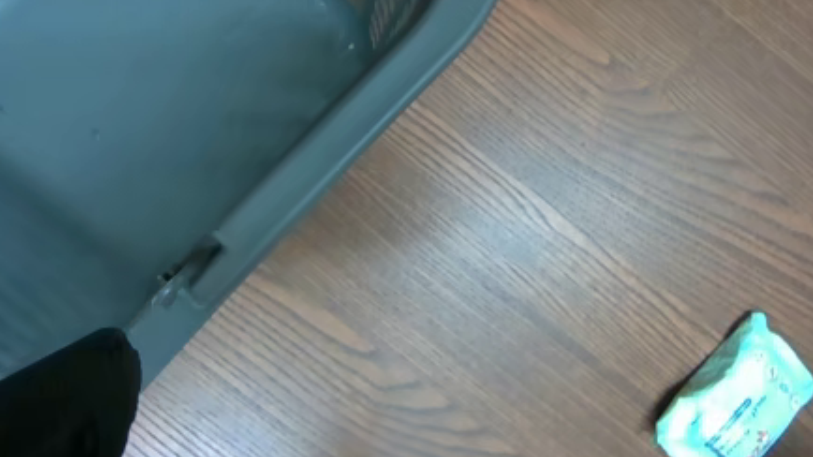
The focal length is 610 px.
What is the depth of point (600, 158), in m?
0.473
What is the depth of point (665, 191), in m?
0.478
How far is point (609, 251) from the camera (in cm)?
47.0
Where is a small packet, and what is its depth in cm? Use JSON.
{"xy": [735, 407], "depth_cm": 44.9}
